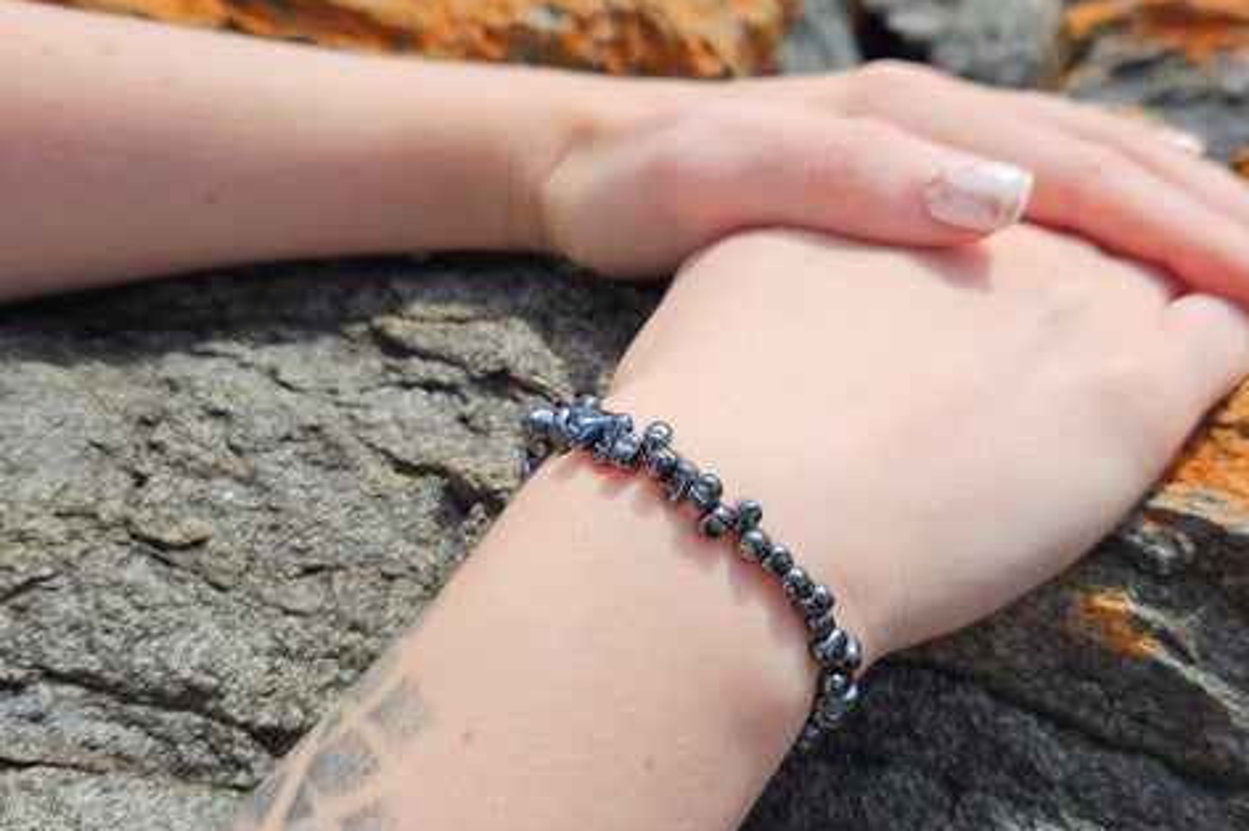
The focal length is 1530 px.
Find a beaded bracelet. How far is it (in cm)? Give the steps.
Location: (710, 525)
Edges: (538, 406), (856, 673)
Apparent span = √((856 − 538)² + (673 − 406)²) = 415 px
True span ≈ 6.3 cm
Distance = focal length × true span / apparent span = 1530 × 6.3 / 415 = 23.2 cm
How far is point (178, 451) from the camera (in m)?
0.283
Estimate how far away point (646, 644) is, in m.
0.220
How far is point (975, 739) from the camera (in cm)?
27.0
